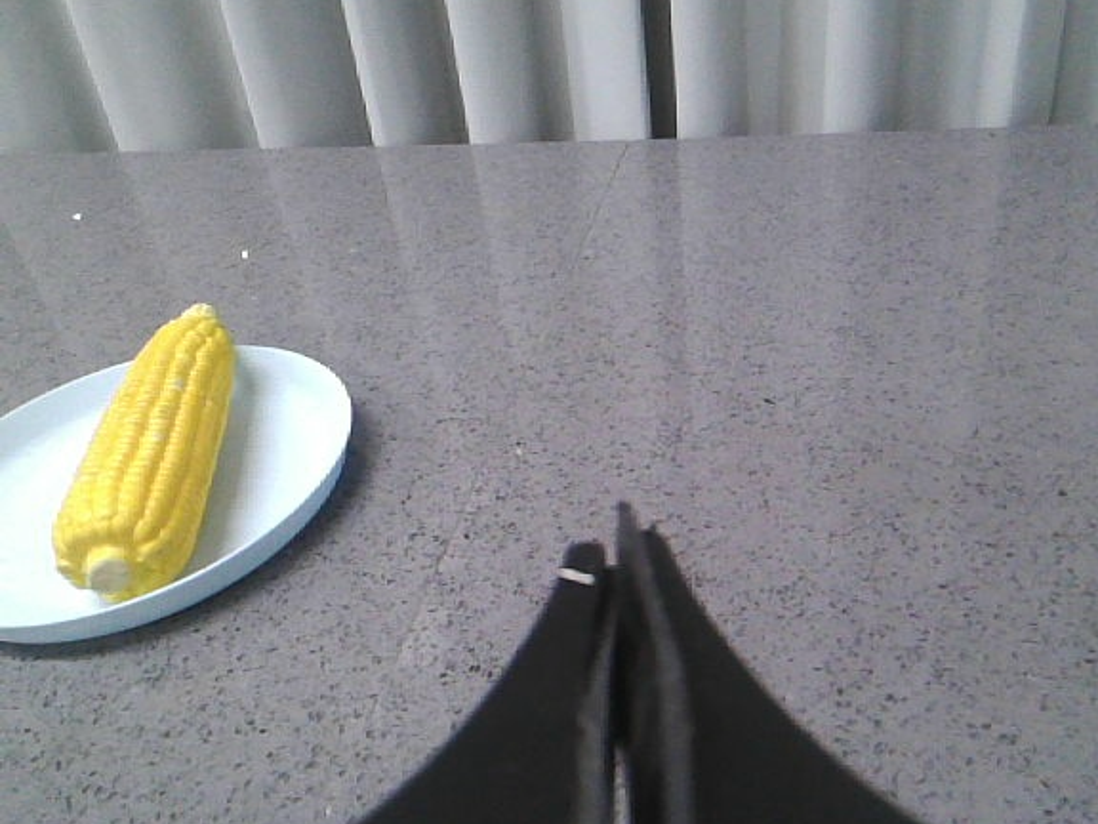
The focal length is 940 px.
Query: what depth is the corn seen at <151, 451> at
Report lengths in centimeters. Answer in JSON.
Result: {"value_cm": 37}
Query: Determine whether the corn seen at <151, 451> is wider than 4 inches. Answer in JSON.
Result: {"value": false}
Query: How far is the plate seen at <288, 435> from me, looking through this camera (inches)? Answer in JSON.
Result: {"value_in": 17}
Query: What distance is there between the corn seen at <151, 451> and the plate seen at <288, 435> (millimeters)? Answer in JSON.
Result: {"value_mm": 74}
